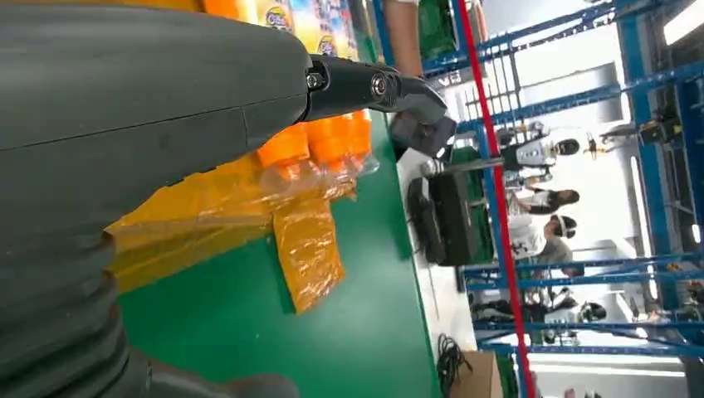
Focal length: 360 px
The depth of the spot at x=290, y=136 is 32.9 centimeters.
